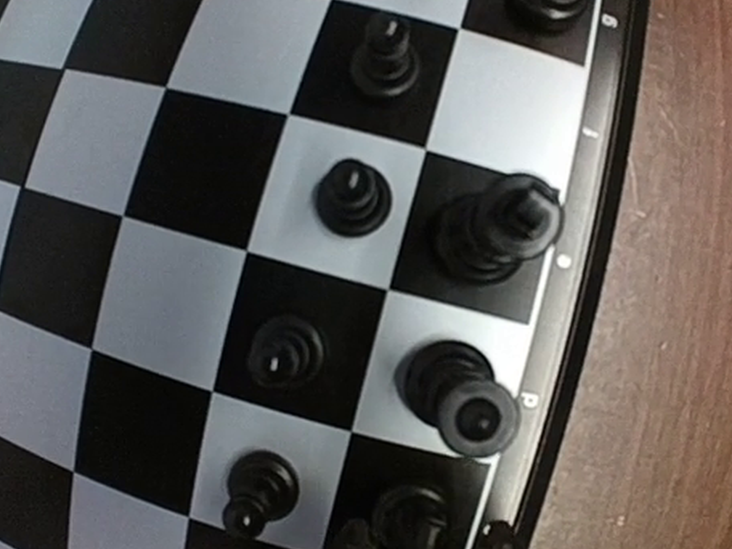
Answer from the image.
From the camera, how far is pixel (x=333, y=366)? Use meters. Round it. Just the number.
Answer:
0.11
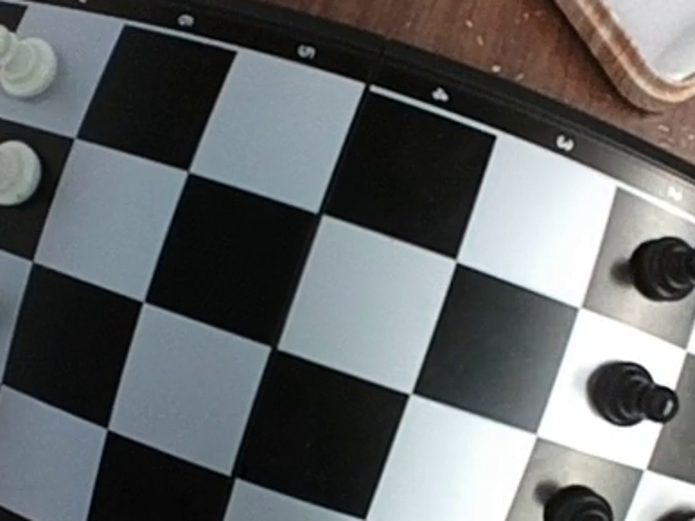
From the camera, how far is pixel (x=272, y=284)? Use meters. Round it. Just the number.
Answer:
0.13
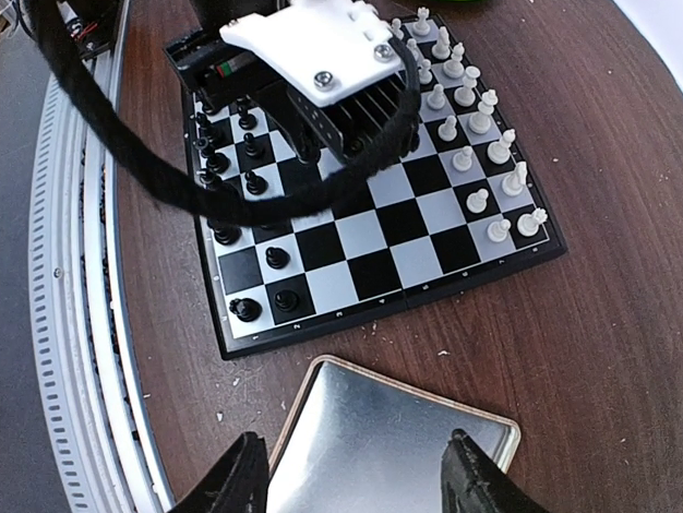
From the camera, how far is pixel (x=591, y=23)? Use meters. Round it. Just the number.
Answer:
0.35
